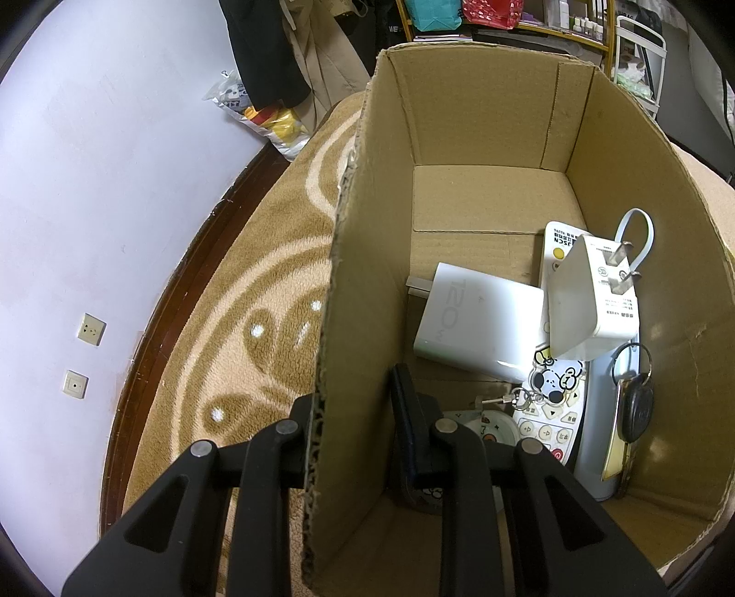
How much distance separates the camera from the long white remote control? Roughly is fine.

11 cm

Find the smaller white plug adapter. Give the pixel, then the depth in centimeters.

<593, 299>, 8 cm

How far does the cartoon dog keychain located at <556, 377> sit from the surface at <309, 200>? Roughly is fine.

25 cm

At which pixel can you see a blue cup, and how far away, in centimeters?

No blue cup in view, so I can't say.

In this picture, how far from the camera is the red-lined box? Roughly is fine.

I don't see any red-lined box in this image.

